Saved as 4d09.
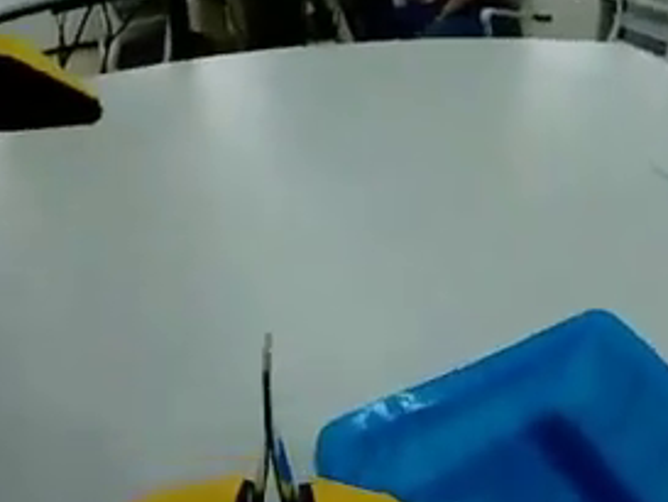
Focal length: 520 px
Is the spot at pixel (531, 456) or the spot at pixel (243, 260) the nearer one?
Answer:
The spot at pixel (531, 456).
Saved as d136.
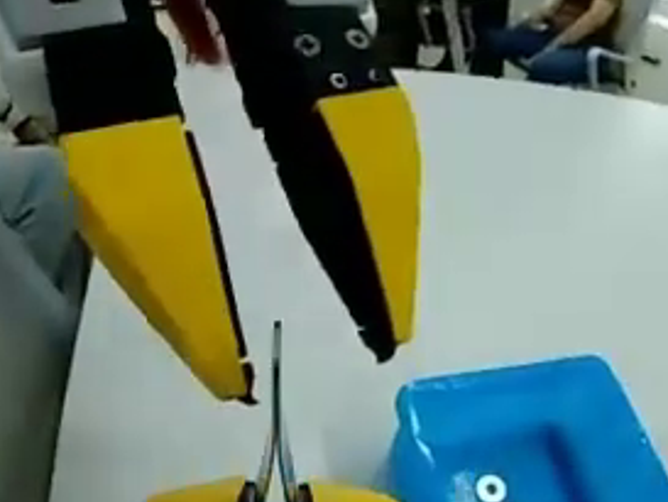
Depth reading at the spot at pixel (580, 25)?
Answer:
1.781 m.
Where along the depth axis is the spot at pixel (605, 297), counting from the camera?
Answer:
0.366 m.
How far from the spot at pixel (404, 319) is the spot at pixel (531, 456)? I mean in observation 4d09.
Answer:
0.093 m.
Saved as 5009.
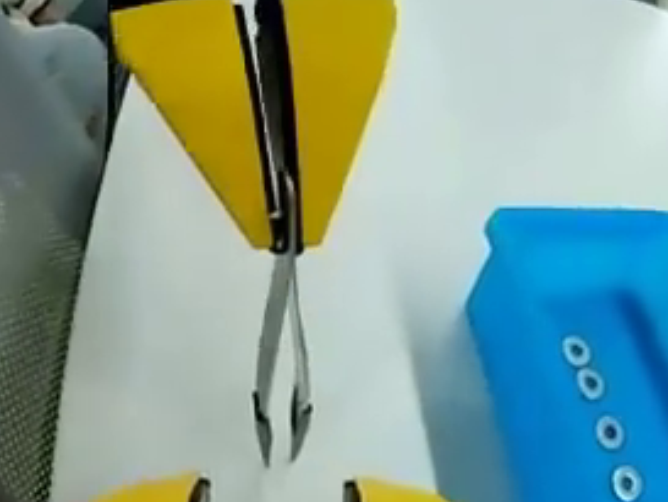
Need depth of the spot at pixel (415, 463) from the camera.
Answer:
0.173 m.
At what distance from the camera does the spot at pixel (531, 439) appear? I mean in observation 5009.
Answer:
0.160 m.
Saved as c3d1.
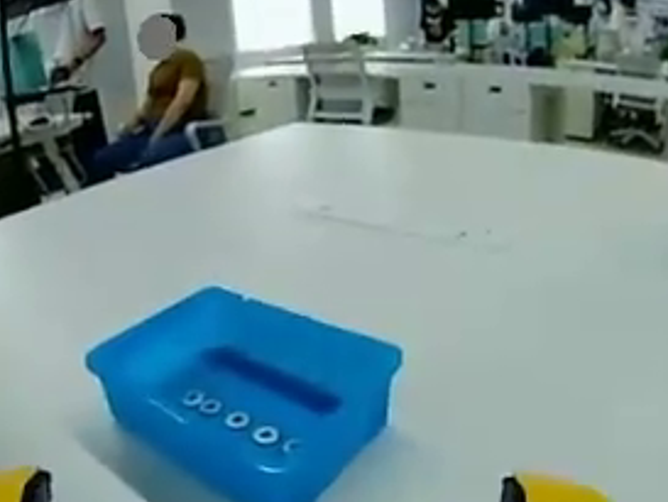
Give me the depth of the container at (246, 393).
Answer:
0.341 m.
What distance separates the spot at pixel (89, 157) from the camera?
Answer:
2.247 m.
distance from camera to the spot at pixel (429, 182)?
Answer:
0.790 m.
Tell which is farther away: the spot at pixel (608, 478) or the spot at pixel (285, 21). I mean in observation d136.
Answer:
The spot at pixel (608, 478).
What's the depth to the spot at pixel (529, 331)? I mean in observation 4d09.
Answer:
0.239 m.
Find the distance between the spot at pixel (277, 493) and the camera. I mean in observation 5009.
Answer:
0.159 m.
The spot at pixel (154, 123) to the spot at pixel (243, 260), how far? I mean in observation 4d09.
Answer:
0.222 m.
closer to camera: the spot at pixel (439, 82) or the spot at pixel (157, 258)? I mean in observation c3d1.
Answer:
The spot at pixel (157, 258).
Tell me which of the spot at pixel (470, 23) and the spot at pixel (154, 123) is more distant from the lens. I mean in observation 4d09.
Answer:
The spot at pixel (470, 23).
